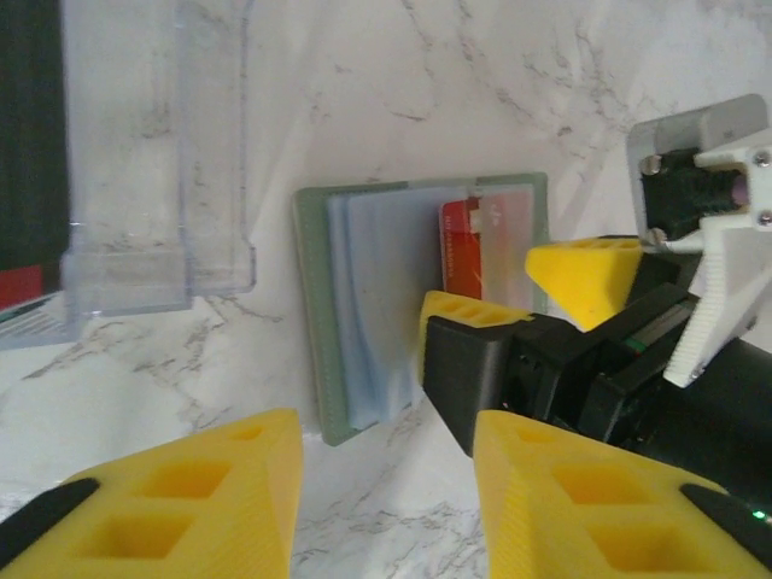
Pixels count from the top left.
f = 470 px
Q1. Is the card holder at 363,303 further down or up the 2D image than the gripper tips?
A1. up

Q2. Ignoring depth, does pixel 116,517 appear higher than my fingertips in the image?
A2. no

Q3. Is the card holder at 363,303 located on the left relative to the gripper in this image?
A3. yes

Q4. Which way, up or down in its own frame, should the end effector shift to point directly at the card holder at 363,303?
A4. down

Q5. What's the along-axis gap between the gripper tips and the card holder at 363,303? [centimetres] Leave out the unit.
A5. 10.4

